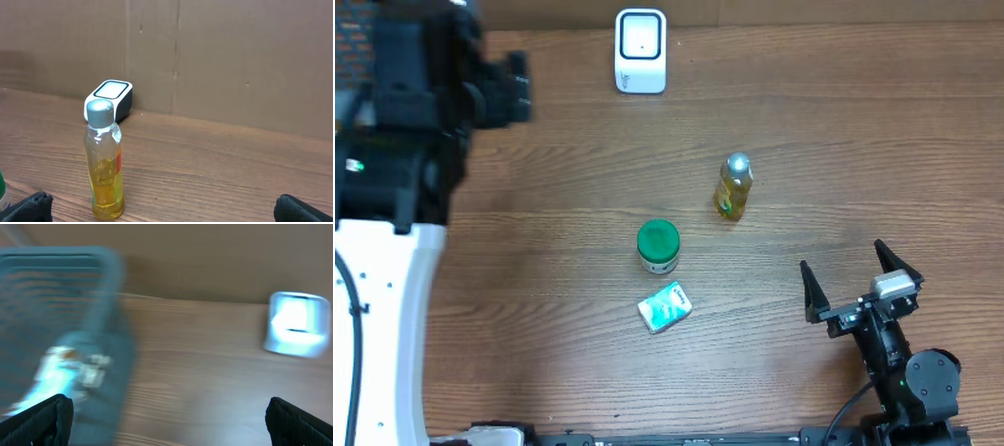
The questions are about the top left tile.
Would a 8 cm slot accommodate the bottle at pixel (103,161) widthwise?
A: Yes B: No
A
